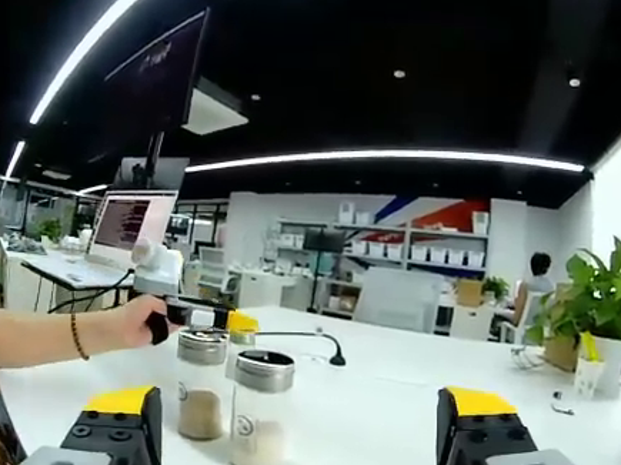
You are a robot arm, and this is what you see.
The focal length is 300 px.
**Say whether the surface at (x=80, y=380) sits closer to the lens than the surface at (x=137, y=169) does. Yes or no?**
yes

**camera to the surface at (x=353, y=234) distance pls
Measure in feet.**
around 17.9 ft

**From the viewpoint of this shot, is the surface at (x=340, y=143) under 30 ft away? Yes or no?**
yes

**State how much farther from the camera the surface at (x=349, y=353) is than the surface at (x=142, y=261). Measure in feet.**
around 1.2 ft

